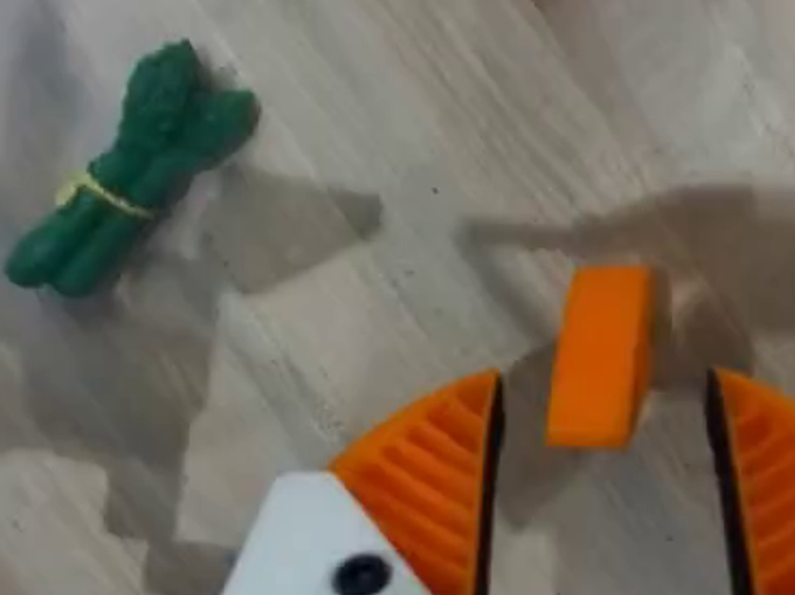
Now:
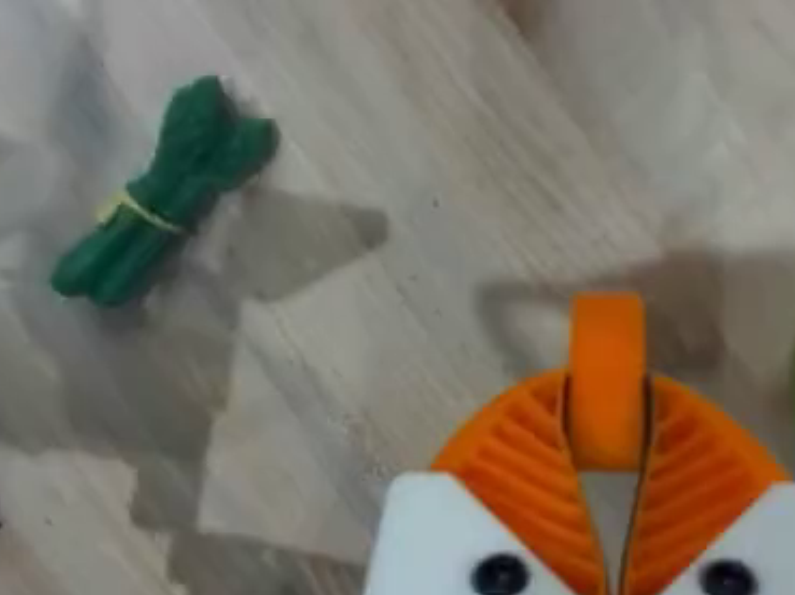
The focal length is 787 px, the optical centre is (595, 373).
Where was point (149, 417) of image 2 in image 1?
[121, 416]
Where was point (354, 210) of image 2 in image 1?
[345, 194]
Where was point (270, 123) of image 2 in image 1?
[248, 96]
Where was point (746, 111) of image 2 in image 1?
[791, 91]
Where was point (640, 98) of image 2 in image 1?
[669, 73]
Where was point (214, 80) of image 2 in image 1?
[185, 46]
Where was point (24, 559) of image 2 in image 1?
out of view
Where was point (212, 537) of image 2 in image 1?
[190, 546]
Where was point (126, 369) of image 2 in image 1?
[95, 364]
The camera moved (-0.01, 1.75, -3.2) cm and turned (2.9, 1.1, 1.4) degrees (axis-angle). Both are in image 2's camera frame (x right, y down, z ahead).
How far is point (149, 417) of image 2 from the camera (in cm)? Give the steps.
In image 1: (121, 416)
Lens distortion: small
Corrected for the turn = (121, 416) rotated by (-2.9, -1.1, -1.4) degrees = (100, 469)
Shift in y = 469 − 417 = 52 px
Pixels from centre = 469 − 373 = 96 px
Depth = (focal length × move down − pixels from centre × move ahead) / shift = (787 × 1.75 − 96 × (-3.2)) / 52 = (1377.25 − (-307.2)) / 52 = 1684.45 / 52 = 32.4 cm
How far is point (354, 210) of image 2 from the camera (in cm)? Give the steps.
In image 1: (345, 194)
Lens distortion: small
Corrected for the turn = (345, 194) rotated by (-2.9, -1.1, -1.4) degrees = (327, 241)
Shift in y = 241 − 210 = 31 px
Pixels from centre = 241 − 373 = -132 px
Depth = (focal length × move down − pixels from centre × move ahead) / shift = (787 × 1.75 − (-132) × (-3.2)) / 31 = (1377.25 − 422.4) / 31 = 954.85 / 31 = 30.8 cm
